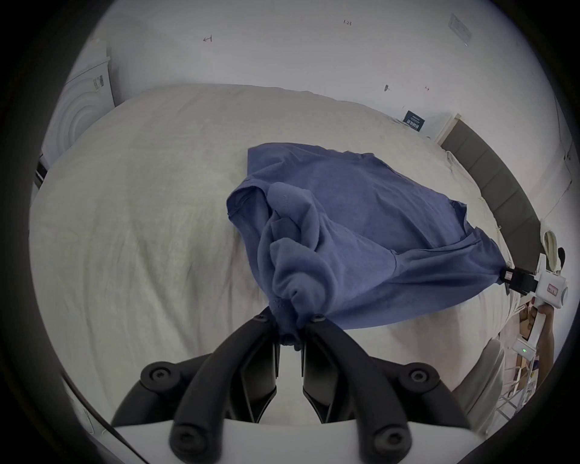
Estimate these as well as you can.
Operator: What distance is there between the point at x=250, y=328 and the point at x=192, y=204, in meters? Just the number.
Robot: 0.188
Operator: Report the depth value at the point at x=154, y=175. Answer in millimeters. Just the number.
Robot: 211
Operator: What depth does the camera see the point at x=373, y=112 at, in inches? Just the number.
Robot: 27.7
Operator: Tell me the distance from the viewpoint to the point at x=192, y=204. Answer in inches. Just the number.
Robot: 8.0
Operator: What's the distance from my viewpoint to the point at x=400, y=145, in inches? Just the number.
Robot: 19.9
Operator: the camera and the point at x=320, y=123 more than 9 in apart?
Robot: Yes.
